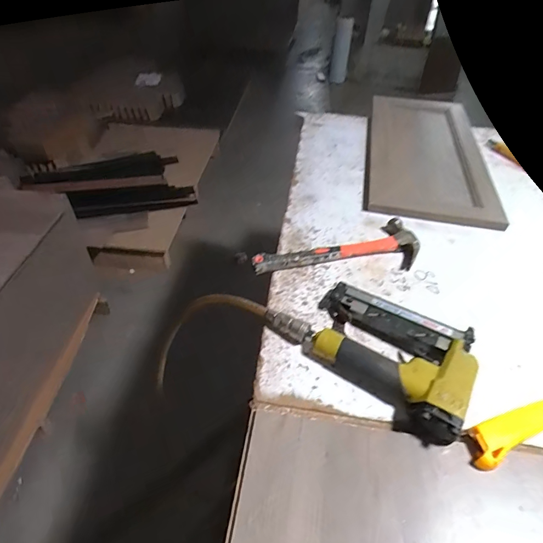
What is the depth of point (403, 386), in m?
0.442
